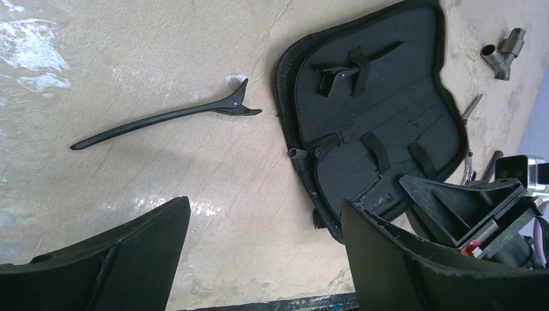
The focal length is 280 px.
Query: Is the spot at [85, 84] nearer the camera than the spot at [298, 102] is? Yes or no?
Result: yes
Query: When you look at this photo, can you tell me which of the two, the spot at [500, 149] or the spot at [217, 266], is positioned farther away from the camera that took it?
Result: Checking the spot at [500, 149] against the spot at [217, 266], the farther from the camera turns out to be the spot at [500, 149].
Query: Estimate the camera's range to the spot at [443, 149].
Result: The z-distance from the camera to the spot at [443, 149] is 36.4 centimeters.
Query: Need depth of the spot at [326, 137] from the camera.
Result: The camera's distance to the spot at [326, 137] comes out to 25.5 centimeters.
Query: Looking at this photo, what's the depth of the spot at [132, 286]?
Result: The distance between the lens and the spot at [132, 286] is 8.9 centimeters.
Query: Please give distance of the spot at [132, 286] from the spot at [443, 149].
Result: Taking depth into account, the spot at [132, 286] and the spot at [443, 149] are 38.6 centimeters apart.
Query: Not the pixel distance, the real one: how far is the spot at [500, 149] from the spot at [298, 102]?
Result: Going straight from the spot at [500, 149] to the spot at [298, 102] covers 60.5 centimeters.
